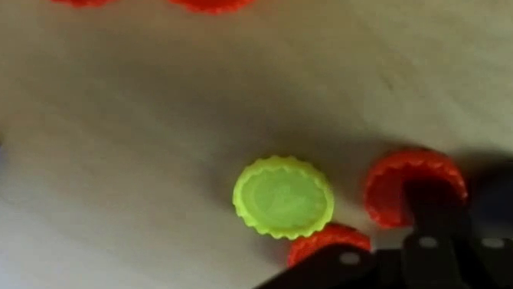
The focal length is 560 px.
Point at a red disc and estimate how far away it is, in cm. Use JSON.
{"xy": [335, 231], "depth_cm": 18.6}
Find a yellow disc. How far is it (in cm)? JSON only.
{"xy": [281, 195], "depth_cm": 17.6}
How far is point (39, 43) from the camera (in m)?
0.153
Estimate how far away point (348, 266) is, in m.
0.116
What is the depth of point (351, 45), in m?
0.146
